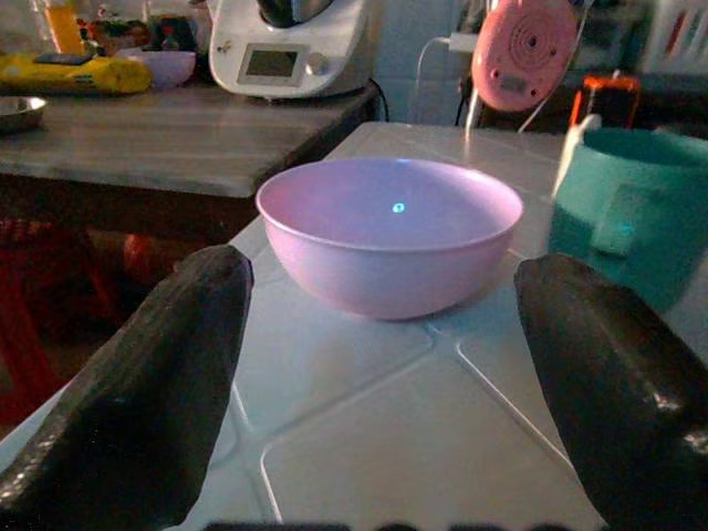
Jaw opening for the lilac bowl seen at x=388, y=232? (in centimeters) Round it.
12 centimeters.
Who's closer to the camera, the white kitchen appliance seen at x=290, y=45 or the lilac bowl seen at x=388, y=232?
The lilac bowl.
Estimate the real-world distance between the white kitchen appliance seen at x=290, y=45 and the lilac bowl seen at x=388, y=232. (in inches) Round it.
25 inches.
